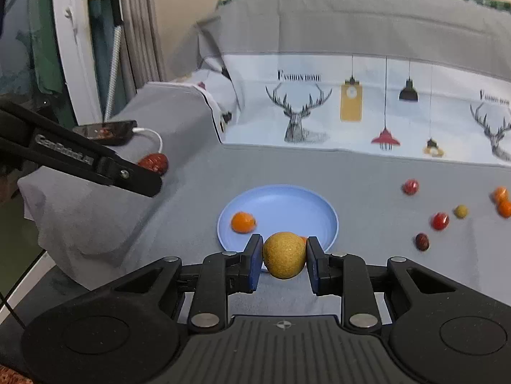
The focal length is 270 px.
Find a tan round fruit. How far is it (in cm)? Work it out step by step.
Location: (284, 248)
Endpoints: (284, 231), (284, 279)
Apparent span = 279 - 231 = 48 px
Real span ≈ 2.4 cm
Depth = focal length × real span / apparent span = 270 × 2.4 / 48 = 13.5 cm
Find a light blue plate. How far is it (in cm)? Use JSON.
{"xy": [280, 208], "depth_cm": 49.2}
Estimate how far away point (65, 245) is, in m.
0.273
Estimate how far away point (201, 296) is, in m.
0.068
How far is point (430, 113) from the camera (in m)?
0.674
